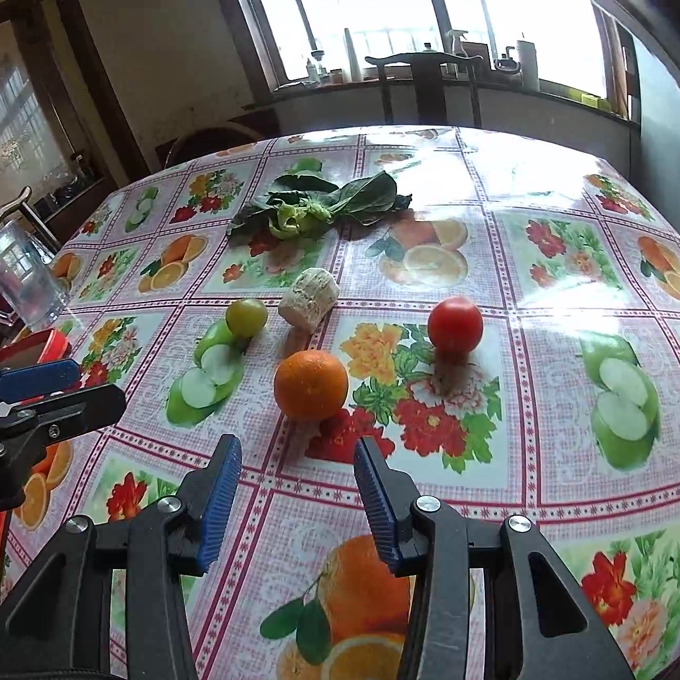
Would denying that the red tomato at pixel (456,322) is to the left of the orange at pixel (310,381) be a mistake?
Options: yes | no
no
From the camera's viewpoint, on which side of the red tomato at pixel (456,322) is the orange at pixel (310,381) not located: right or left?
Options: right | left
right
